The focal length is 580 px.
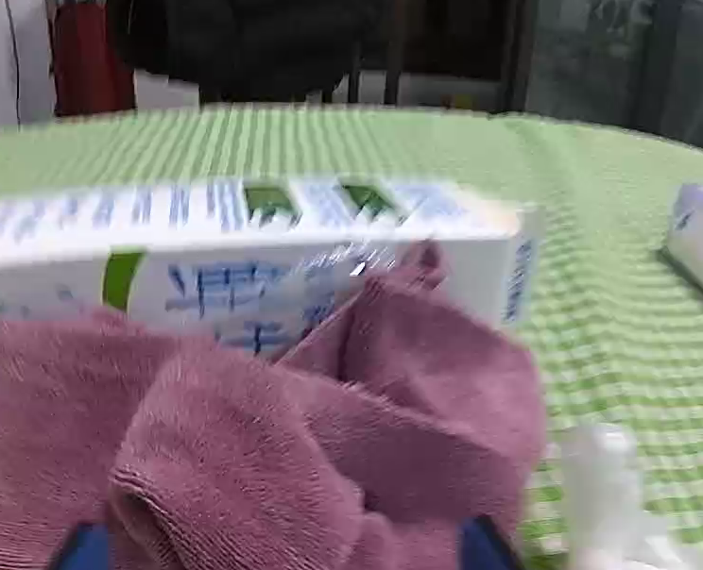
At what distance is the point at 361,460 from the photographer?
14.4cm

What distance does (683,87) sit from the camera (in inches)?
78.38

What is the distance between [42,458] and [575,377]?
0.730ft

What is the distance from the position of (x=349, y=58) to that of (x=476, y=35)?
2488 millimetres

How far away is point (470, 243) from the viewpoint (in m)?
0.188

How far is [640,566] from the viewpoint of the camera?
14.0cm

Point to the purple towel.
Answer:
(252, 427)

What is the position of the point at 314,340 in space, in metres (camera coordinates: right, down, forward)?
(-0.011, 0.016, 0.173)

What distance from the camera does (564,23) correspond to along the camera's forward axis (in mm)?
1832

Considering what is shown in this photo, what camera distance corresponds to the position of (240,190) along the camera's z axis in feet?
0.679

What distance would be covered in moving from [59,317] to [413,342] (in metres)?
0.110

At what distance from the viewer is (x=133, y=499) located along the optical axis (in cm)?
11.9

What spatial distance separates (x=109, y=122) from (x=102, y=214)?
398mm

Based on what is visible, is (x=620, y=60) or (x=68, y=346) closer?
(x=68, y=346)

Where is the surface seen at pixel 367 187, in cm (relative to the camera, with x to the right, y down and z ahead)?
(0.6, -3.7, 22.1)

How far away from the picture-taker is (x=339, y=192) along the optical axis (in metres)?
0.212

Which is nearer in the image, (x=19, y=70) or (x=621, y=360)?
(x=621, y=360)

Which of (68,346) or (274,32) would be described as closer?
(68,346)
